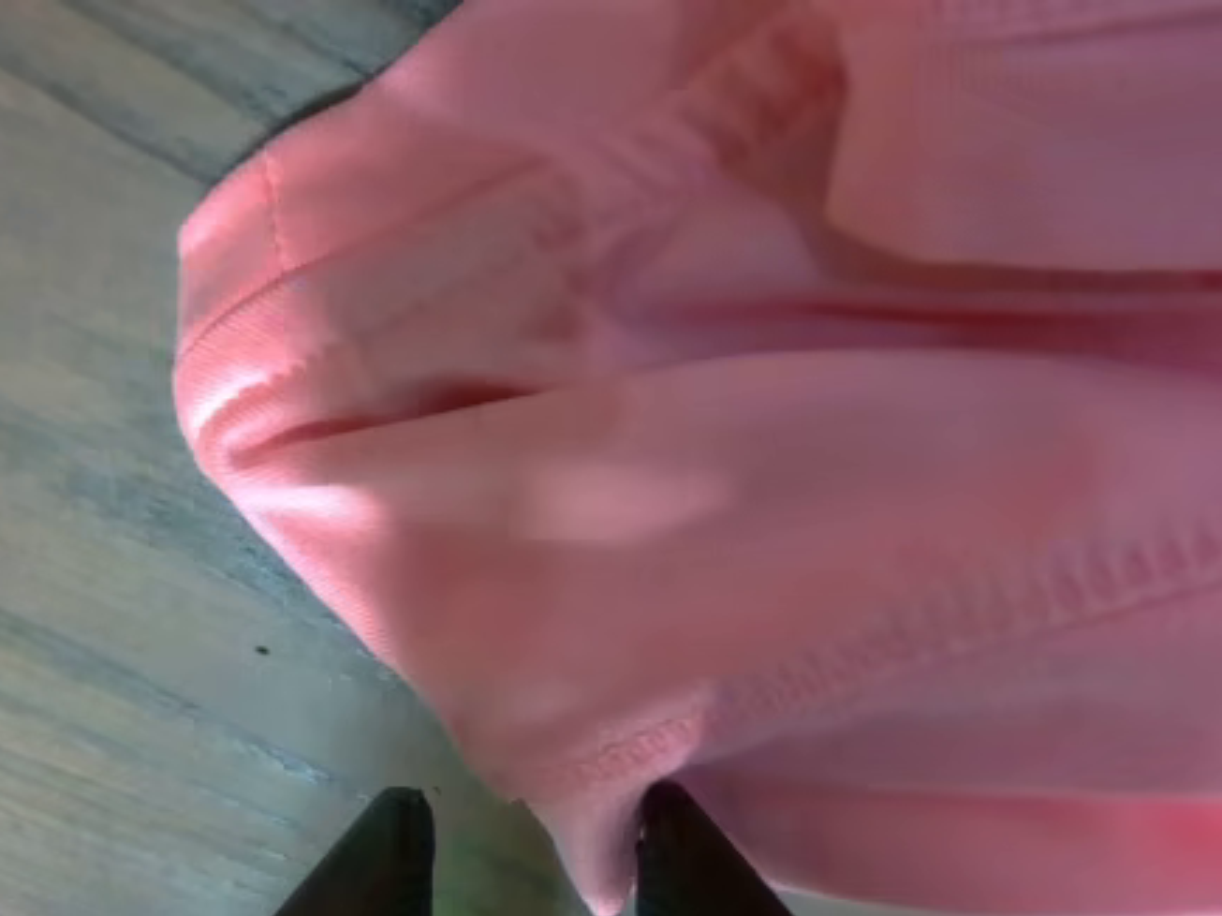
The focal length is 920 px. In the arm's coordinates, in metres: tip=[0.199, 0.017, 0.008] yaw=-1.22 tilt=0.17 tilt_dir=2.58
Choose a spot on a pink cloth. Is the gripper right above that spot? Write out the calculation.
Pink cloth: pixel (793, 355)
Spot straight below the gripper: (535, 677)
Offset right in the image ≈ 0.022 m
Offset up in the image ≈ 0.051 m
Image right, in the arm's axes = (cos(yaw), sin(yaw)) = (cos(-1.22), sin(-1.22)) = (0.344, -0.939)
Image up, in the arm's axes = (-sin(yaw), cos(yaw)) = (0.939, 0.344)
Move = offset right × image right + offset up × image up = 0.022 × (0.344, -0.939) + 0.051 × (0.939, 0.344) = (0.055, -0.003) m
Target = tip + move = (0.199, 0.017) + (0.055, -0.003) = (0.254, 0.014) m
Length of the move = √(0.055² + (-0.003)²) = 0.055 m
Lined up (within 0.02 m)? 0.055 ≥ 0.02, so no
